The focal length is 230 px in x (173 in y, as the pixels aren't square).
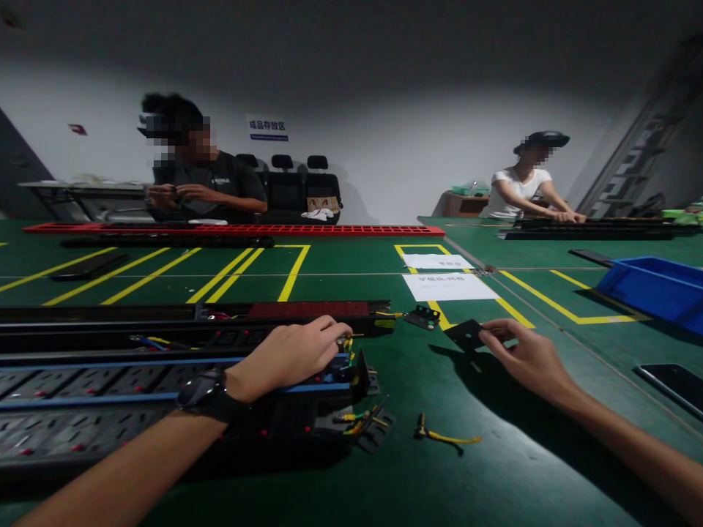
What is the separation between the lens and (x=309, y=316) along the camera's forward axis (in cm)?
41.0

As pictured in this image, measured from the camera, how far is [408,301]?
20.55 inches

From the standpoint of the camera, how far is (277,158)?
2618 mm

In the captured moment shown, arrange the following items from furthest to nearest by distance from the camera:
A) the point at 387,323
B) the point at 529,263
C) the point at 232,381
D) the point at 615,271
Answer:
the point at 529,263
the point at 615,271
the point at 387,323
the point at 232,381

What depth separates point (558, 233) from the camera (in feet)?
3.288

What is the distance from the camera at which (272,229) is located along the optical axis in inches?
39.19

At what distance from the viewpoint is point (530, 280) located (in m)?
0.627

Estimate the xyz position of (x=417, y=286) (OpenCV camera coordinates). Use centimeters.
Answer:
(17.5, 8.1, 58.8)

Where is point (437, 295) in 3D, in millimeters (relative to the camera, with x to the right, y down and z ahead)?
(211, 104, 546)

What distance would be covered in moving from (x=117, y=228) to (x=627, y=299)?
172.9cm

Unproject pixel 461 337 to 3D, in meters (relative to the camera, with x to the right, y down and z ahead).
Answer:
(0.185, 0.166, 0.373)

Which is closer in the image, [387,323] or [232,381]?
[232,381]

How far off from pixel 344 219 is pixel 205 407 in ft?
9.324

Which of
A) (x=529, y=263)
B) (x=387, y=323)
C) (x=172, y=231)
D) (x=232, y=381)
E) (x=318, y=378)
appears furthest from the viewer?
(x=172, y=231)

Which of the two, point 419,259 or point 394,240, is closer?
point 419,259

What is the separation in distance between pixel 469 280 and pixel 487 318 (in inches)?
7.34

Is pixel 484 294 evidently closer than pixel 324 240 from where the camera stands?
Yes

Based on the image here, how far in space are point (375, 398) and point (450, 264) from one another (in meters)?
0.549

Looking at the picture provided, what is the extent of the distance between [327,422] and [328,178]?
2799mm

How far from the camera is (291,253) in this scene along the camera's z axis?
805 millimetres

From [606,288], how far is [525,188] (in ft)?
4.146

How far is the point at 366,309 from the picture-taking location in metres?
0.420

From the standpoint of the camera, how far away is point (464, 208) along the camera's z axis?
2.663 m
